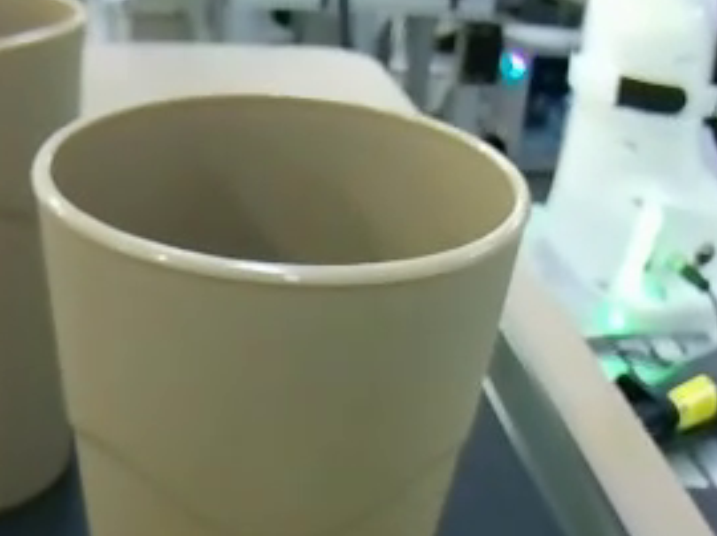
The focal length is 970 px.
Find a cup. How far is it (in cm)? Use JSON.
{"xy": [280, 271], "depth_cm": 12.9}
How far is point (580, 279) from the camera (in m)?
0.763
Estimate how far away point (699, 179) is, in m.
0.727
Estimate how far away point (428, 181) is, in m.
0.190
